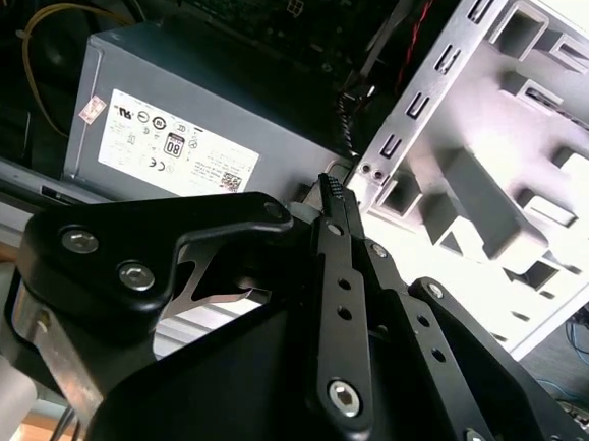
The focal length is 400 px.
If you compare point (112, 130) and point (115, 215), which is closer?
point (115, 215)

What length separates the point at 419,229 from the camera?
408 mm

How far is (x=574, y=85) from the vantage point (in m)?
0.33

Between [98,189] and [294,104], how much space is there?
12.4cm

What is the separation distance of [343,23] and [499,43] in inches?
4.83

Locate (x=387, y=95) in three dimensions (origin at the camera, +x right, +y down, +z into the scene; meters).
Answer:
(0.046, -0.062, 0.199)

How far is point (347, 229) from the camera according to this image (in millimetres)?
129

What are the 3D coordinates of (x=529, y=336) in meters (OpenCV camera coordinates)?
(0.289, 0.143, 0.484)

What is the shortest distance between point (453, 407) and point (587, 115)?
367 mm

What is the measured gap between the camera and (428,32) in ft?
0.56

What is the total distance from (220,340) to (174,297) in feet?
0.09

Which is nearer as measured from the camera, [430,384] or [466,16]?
[430,384]

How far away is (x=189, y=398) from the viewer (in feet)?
0.20

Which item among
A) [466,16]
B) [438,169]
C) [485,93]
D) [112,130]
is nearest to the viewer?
[466,16]

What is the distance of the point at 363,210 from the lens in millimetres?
209

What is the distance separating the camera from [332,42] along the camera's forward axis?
310 millimetres

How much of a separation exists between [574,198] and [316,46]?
0.28 m

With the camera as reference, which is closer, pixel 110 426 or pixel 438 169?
pixel 110 426

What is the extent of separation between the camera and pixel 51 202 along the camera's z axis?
22.0cm

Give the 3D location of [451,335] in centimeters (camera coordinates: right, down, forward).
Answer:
(4.1, 3.1, 10.5)

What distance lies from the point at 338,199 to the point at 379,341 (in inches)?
2.64

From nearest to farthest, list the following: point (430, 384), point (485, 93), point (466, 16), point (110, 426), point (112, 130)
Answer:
point (110, 426), point (430, 384), point (466, 16), point (112, 130), point (485, 93)

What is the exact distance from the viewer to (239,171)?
0.708ft
